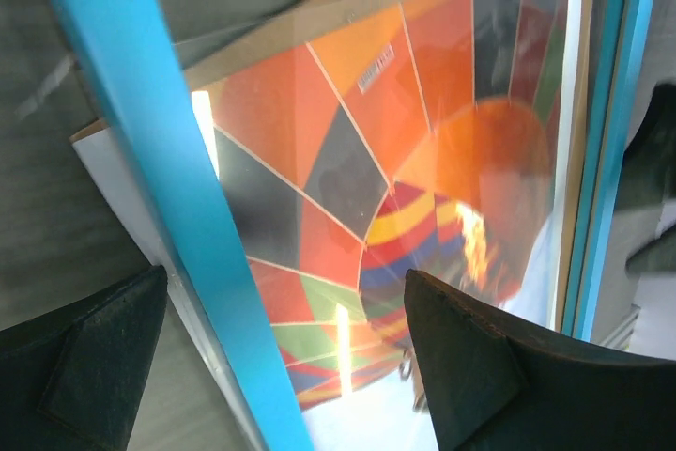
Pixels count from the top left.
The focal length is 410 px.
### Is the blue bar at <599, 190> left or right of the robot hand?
right

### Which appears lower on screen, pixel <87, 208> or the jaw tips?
the jaw tips

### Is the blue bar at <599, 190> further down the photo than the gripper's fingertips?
no

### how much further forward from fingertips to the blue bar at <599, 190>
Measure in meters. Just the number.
0.160

